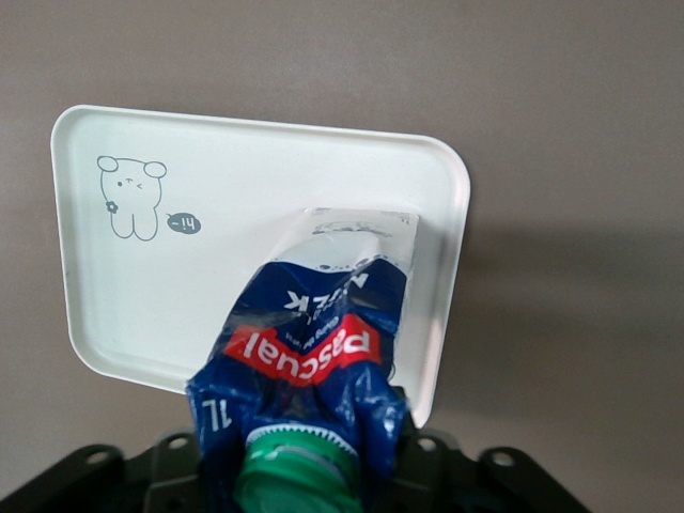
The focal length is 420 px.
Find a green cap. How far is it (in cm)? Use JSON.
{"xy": [295, 470], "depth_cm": 9.2}
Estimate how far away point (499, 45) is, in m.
0.243
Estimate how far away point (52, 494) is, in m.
0.095
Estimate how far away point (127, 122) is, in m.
0.306
